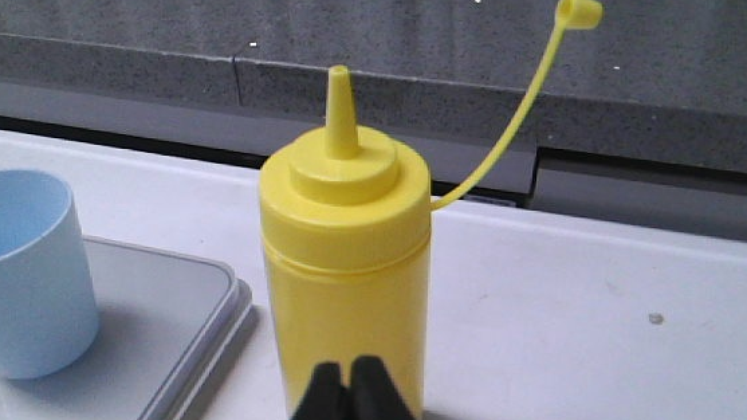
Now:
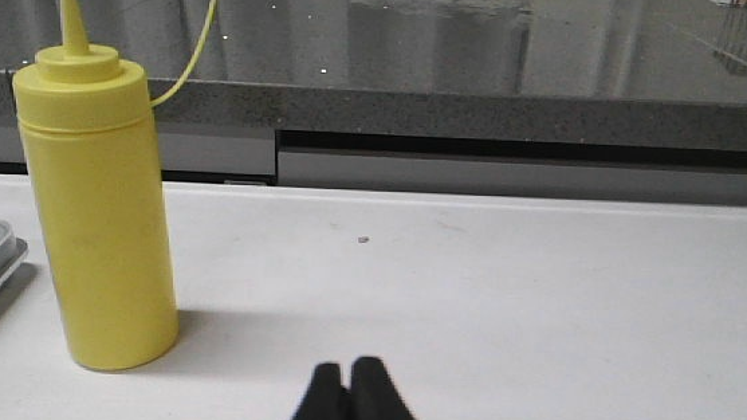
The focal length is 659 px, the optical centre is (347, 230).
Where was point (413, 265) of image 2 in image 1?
[734, 376]
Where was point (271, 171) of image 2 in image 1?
[524, 188]
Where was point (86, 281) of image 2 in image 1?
out of view
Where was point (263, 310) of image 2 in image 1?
out of view
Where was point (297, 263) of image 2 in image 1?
[565, 349]
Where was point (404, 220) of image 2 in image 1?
[712, 290]
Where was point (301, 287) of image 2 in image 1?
[574, 394]
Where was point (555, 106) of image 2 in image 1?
out of view
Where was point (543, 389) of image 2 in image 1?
out of view
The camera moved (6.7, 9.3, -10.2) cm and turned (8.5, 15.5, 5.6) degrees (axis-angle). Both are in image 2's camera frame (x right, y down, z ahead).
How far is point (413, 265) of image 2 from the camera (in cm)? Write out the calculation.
Same point in image 1: (734, 376)
Lens distortion: small
With the camera's turn undone = (734, 376) rotated by (-8.5, -15.5, -5.6) degrees = (548, 432)
Parallax in y = 432 - 265 = 167 px
Pixels from centre = 432 - 230 = 202 px
Depth = (focal length * move down - pixels from centre * move ahead) / parallax = (659 * 9.3 - 202 * (-10.2)) / 167 = (6128.7 - (-2060.4)) / 167 = 8189.1 / 167 = 49.0 cm
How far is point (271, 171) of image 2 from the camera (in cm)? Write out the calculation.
Same point in image 1: (524, 188)
Lens distortion: small
With the camera's turn undone = (524, 188) rotated by (-8.5, -15.5, -5.6) degrees = (342, 278)
Parallax in y = 278 - 171 = 107 px
Pixels from centre = 278 - 230 = 48 px
Depth = (focal length * move down - pixels from centre * move ahead) / parallax = (659 * 9.3 - 48 * (-10.2)) / 107 = (6128.7 - (-489.6)) / 107 = 6618.3 / 107 = 61.9 cm
